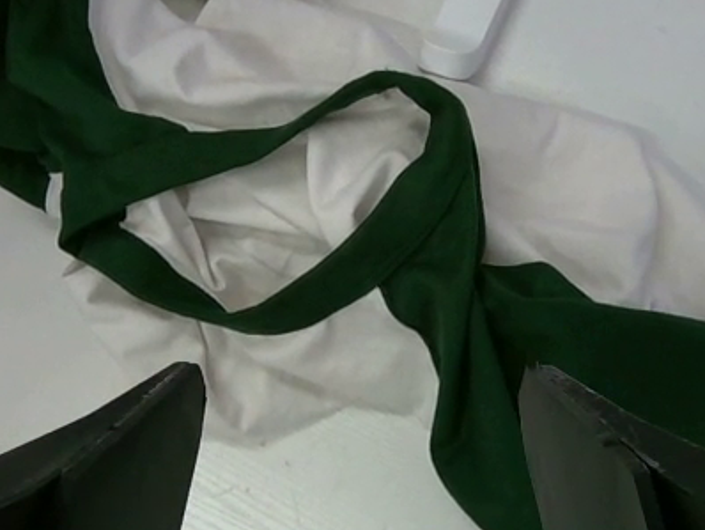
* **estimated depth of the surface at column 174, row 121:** 33.4 cm
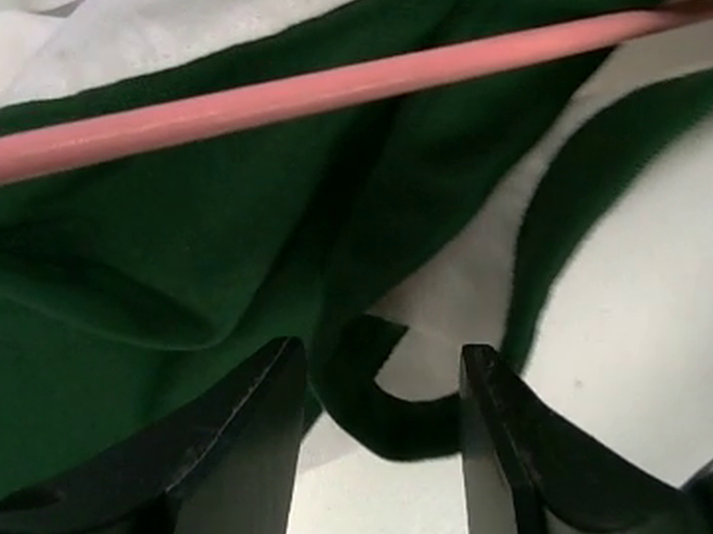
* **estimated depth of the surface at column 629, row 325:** 42.1 cm
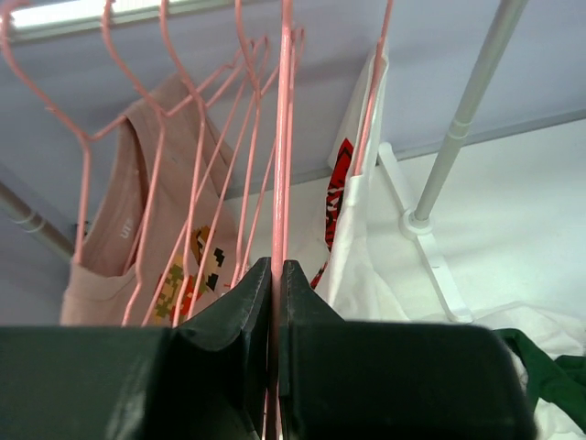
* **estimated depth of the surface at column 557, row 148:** 72.7 cm
